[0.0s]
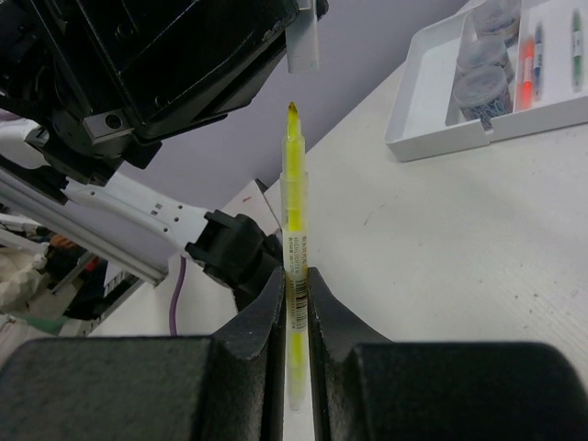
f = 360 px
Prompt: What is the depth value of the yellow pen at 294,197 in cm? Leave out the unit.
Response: 12.7

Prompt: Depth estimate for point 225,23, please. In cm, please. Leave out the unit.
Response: 10.9

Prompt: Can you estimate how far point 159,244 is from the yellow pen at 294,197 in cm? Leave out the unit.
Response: 70.1

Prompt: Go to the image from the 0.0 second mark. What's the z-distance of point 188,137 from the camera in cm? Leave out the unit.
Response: 67.3

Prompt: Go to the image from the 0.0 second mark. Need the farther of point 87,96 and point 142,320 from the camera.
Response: point 142,320

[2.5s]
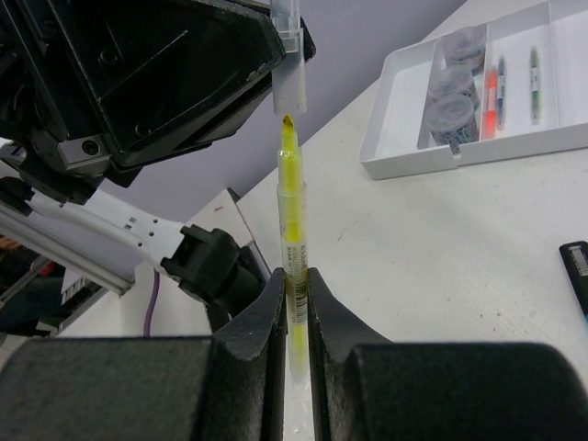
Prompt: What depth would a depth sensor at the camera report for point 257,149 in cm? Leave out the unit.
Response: 74.2

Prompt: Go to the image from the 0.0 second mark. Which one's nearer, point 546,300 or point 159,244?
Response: point 546,300

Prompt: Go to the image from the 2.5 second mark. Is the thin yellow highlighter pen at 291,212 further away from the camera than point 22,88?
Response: No

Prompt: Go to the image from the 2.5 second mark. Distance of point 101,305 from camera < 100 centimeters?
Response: Yes

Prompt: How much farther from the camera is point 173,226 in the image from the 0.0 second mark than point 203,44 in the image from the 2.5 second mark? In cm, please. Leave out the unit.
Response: 33.9

